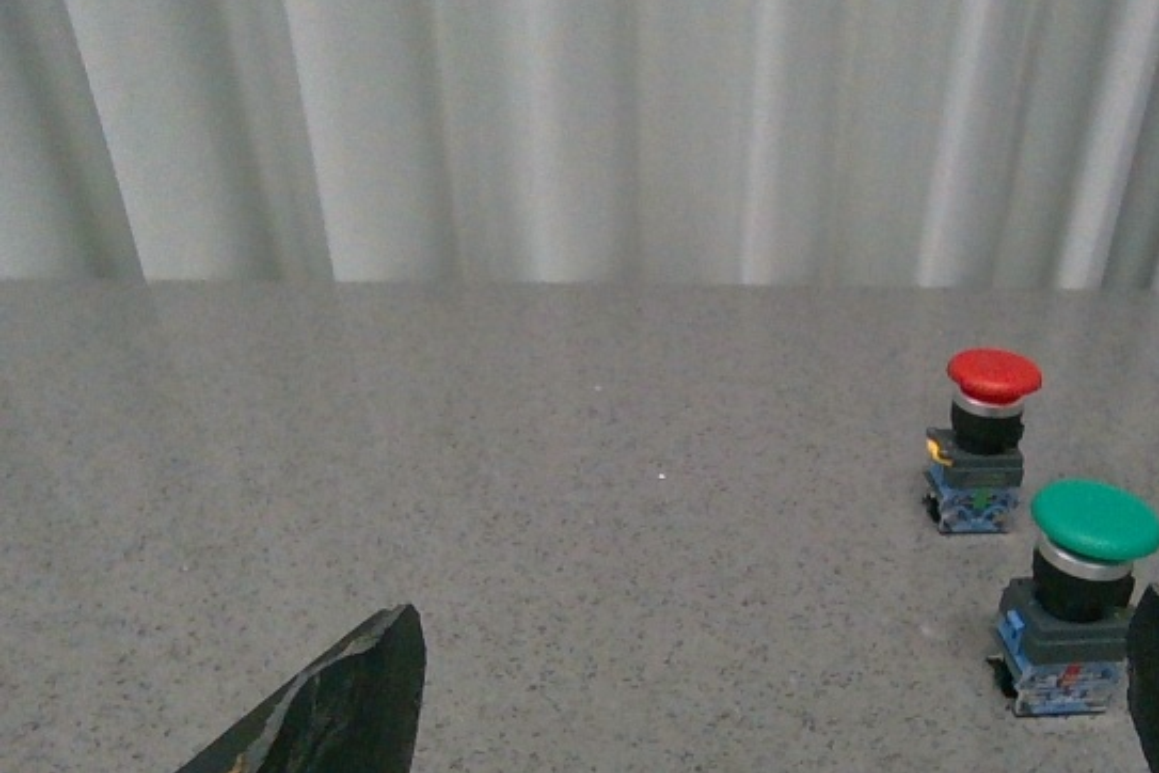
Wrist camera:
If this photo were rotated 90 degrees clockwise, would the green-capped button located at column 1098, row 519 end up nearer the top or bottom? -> bottom
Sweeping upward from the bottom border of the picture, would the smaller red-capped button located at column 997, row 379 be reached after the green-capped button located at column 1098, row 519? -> yes
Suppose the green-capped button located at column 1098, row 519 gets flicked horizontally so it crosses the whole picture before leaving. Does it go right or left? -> left
